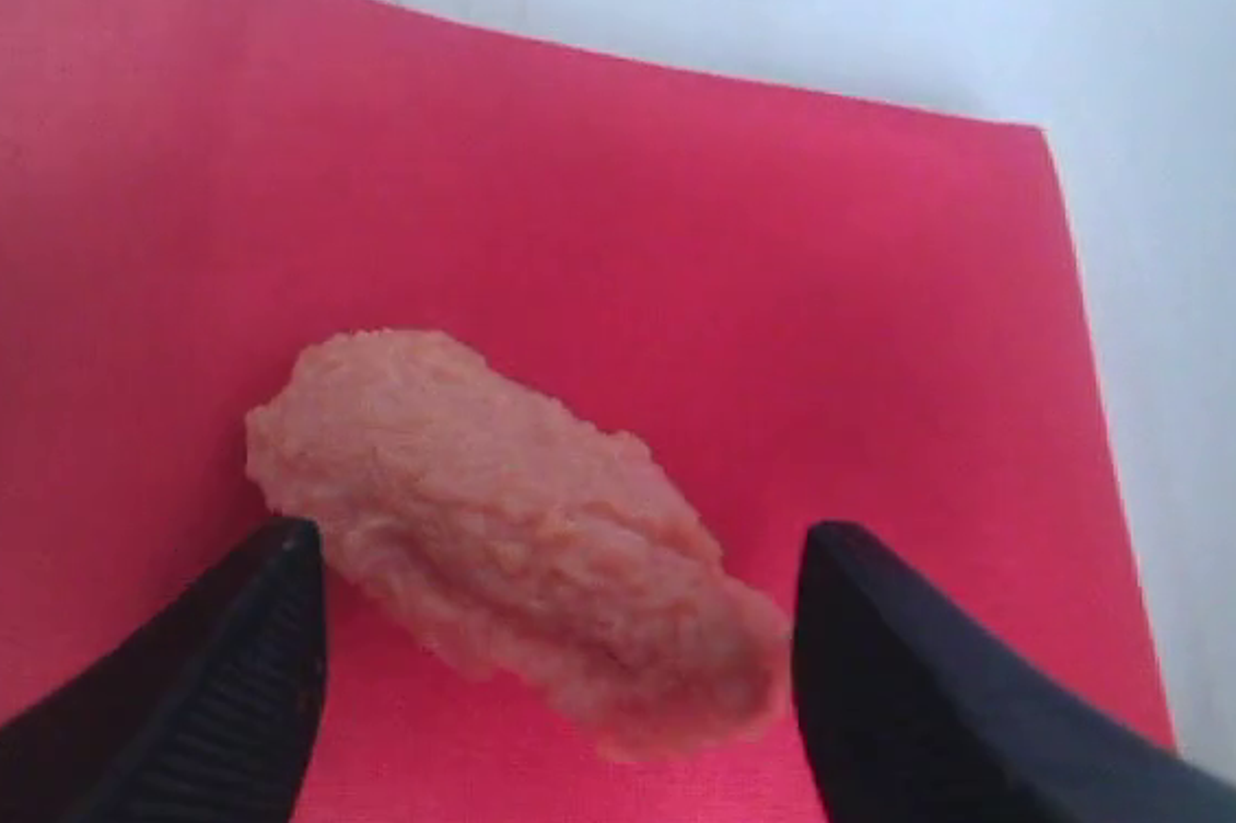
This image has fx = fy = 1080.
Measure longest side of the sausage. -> Maybe 7.0 cm.
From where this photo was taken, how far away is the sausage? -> 12.0 cm or so.
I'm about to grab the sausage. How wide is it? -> Just about 3.3 cm.
